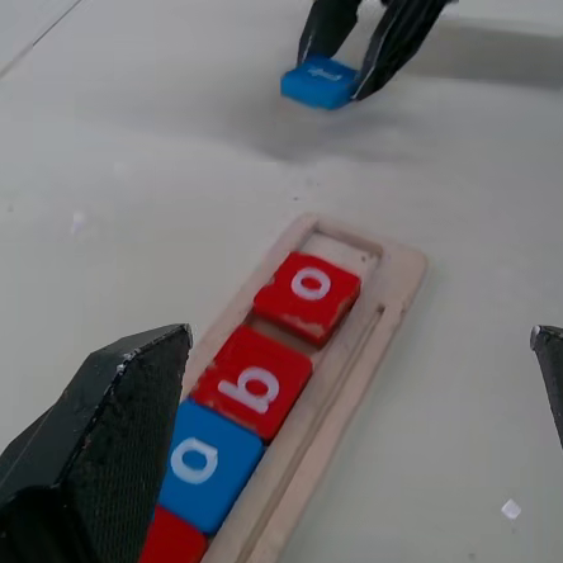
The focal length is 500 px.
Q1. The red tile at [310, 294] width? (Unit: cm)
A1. About 3.0 centimeters

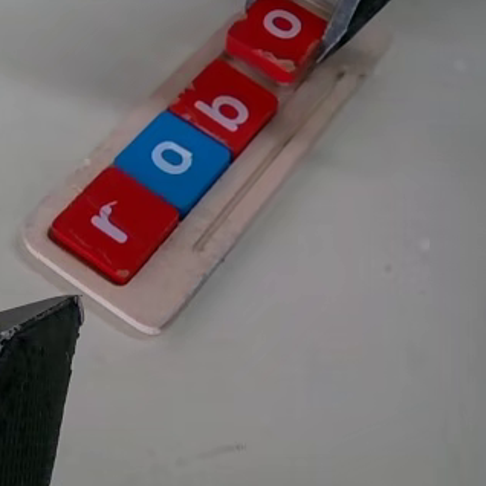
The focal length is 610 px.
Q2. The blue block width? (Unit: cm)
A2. About 3.1 centimeters

